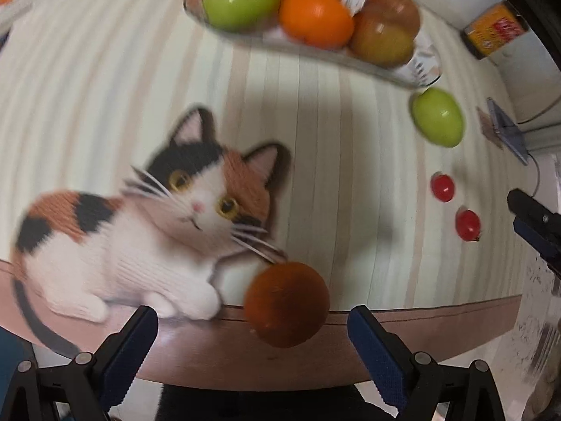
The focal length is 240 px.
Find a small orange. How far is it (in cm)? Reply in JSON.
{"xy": [287, 301], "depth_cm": 13.2}
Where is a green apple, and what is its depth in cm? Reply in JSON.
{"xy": [436, 113], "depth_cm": 14.4}
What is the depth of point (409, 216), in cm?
18.4
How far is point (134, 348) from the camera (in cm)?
8.3
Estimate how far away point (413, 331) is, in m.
0.191
